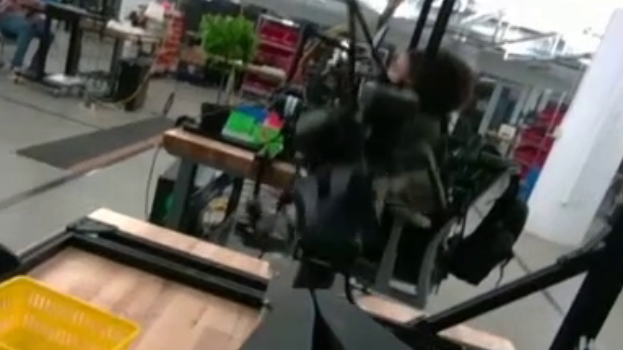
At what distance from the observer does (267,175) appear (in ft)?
5.871

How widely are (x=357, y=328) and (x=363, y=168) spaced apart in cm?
43.2

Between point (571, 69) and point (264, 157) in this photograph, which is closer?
point (264, 157)

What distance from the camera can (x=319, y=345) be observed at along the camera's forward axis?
8.4 centimetres

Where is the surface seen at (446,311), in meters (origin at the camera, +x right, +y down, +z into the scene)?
(0.189, 0.192, 0.739)

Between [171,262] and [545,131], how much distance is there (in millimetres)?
4630

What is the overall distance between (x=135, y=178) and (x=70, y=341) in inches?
137.12

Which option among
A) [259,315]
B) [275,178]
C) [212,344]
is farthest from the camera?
[275,178]

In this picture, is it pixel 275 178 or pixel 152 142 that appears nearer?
pixel 275 178

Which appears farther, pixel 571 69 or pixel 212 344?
pixel 571 69

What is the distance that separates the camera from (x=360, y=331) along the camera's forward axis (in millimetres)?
82

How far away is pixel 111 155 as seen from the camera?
4.187 m

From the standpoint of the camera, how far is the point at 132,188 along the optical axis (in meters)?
3.628

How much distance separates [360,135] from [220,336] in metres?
0.322

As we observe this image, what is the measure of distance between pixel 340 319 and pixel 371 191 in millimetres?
430

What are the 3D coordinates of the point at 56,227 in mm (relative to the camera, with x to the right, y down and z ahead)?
(-1368, 276, 2709)

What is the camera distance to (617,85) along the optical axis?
4.480 metres

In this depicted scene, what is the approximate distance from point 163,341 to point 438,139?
15.17 inches

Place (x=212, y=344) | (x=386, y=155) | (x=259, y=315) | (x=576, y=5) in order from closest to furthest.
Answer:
(x=386, y=155) < (x=212, y=344) < (x=259, y=315) < (x=576, y=5)

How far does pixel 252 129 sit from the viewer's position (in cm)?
208.1

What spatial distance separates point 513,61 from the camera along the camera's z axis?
489.2 cm

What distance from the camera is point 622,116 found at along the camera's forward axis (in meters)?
4.502

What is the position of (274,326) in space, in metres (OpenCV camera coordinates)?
(-0.006, 0.024, 0.083)
